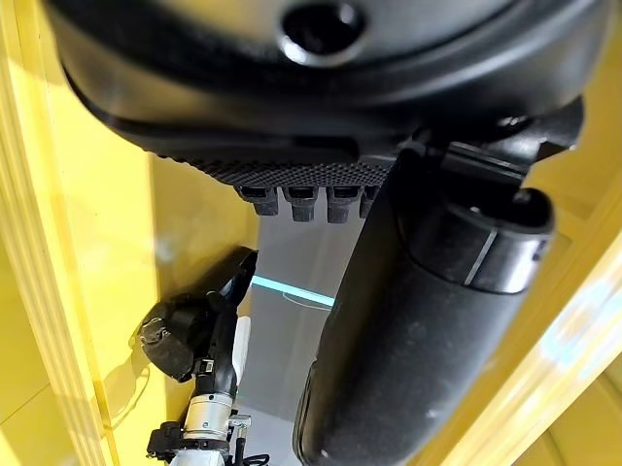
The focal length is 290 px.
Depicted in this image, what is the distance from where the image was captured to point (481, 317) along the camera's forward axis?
67mm

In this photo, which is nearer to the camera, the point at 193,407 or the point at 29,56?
the point at 29,56

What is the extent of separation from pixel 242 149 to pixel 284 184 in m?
0.024

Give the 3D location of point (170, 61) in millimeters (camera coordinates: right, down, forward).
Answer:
(-27, -32, 52)

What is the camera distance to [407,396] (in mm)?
79

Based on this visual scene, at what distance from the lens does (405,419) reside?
82 millimetres

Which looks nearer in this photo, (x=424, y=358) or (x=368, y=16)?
(x=368, y=16)

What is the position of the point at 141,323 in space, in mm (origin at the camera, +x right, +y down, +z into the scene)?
(-212, 91, 341)

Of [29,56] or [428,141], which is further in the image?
[29,56]

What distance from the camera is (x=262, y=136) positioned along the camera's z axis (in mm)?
66

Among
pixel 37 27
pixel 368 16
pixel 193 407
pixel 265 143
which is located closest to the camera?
pixel 368 16

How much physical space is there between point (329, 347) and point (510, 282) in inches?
2.12

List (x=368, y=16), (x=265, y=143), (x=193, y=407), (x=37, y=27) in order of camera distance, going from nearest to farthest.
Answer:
(x=368, y=16) → (x=265, y=143) → (x=37, y=27) → (x=193, y=407)

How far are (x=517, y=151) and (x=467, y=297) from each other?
31 millimetres

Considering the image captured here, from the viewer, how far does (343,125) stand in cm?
6.2

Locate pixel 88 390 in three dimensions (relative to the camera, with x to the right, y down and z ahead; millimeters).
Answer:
(-223, 138, 277)

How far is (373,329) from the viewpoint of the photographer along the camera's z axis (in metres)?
0.073

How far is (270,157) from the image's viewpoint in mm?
76

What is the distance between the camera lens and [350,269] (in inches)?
3.19

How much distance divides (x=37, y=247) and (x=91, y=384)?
16.0 cm

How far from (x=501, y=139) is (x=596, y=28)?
0.020 m

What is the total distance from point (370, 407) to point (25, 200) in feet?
0.738

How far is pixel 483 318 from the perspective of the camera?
0.067 metres
